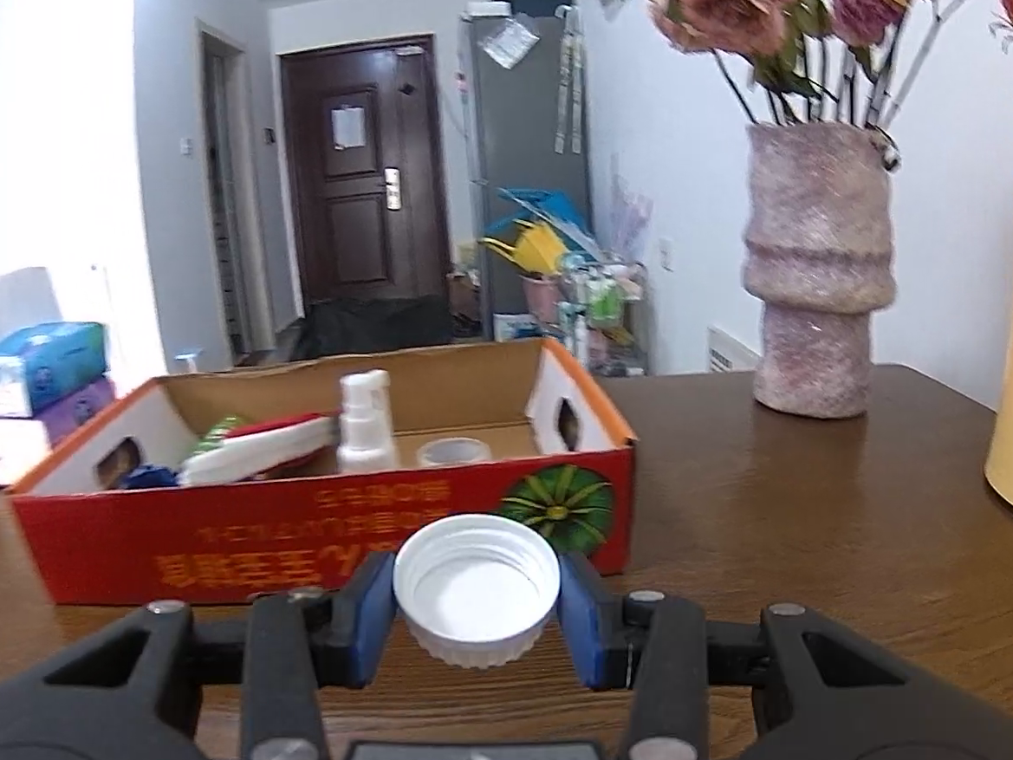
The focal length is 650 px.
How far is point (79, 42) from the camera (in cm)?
214.0
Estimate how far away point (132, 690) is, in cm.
6.3
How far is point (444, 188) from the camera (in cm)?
452.3
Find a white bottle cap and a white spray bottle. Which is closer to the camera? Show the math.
White bottle cap: pixel (476, 587), depth ~ 12.8 cm
White spray bottle: pixel (365, 419), depth ~ 32.7 cm
Compare the depths: 12.8 < 32.7
Answer: white bottle cap
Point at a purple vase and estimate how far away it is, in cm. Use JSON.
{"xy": [818, 275], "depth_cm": 44.0}
